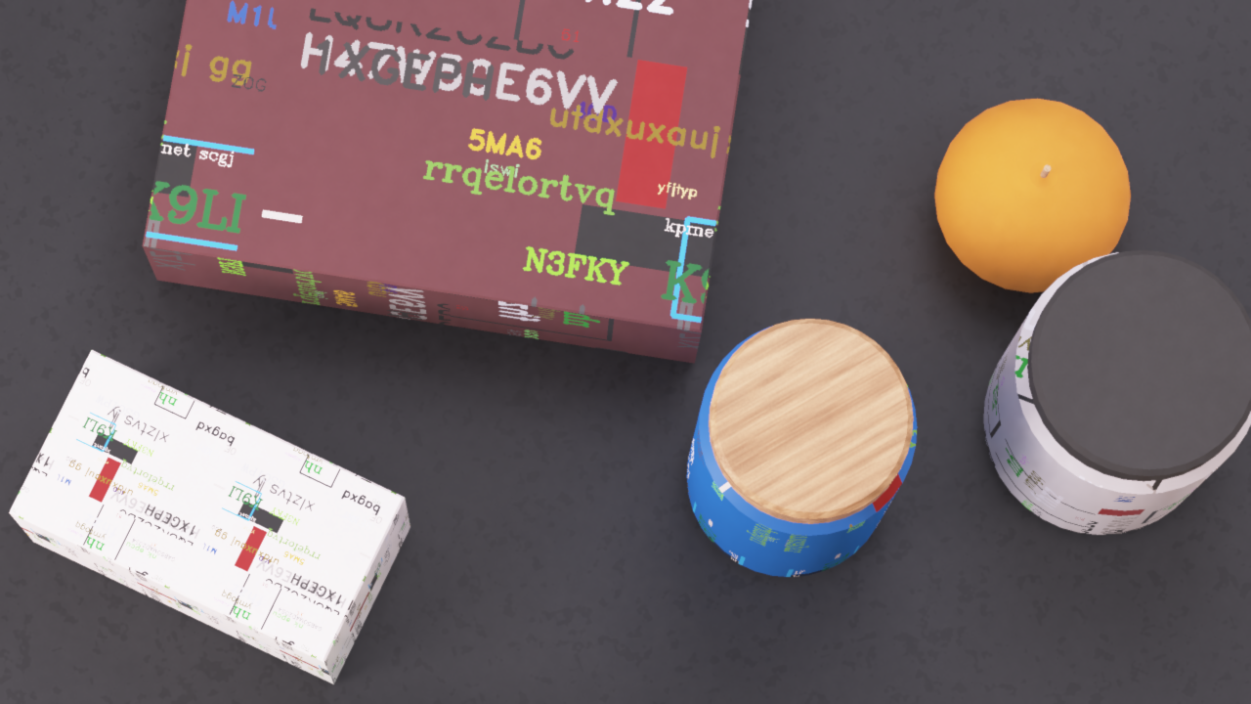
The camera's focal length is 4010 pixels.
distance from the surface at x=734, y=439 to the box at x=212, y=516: 0.2 metres.
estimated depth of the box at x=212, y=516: 1.4 metres.
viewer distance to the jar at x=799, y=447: 1.4 metres.
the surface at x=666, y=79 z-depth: 1.5 metres.
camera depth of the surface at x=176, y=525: 1.4 metres.
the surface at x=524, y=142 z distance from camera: 1.5 metres.
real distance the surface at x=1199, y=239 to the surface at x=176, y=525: 0.4 metres.
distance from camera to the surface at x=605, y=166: 1.5 metres.
